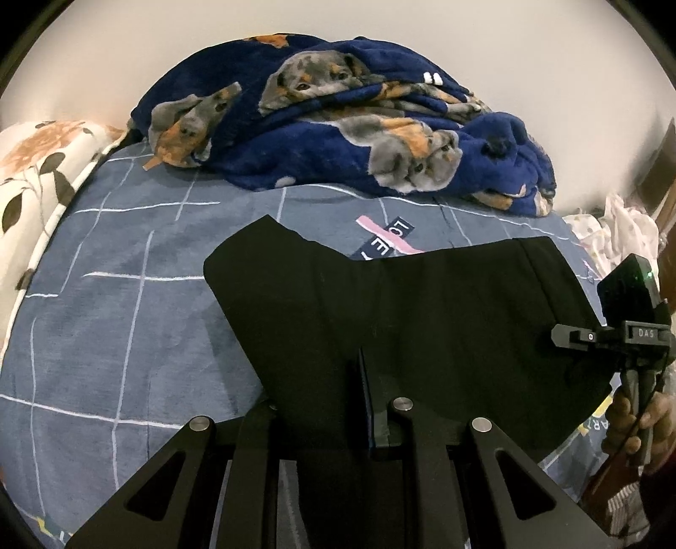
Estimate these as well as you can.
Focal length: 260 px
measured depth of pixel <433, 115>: 0.313 meters
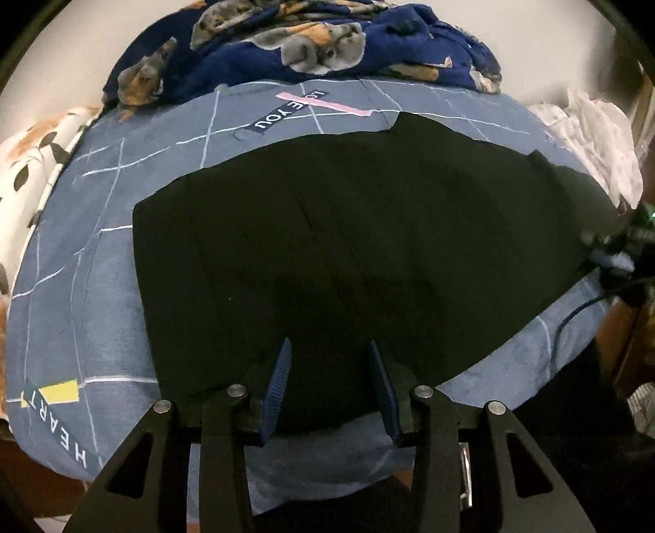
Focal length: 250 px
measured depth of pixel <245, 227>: 0.134 meters
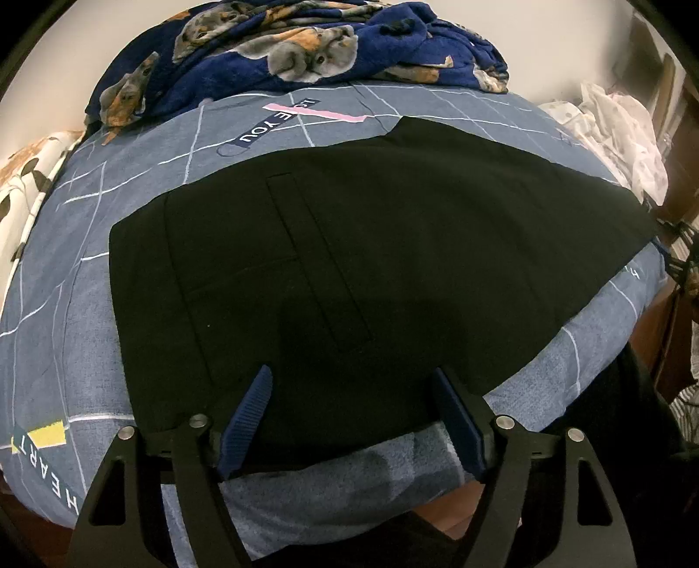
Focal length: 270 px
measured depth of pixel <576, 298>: 0.156 meters
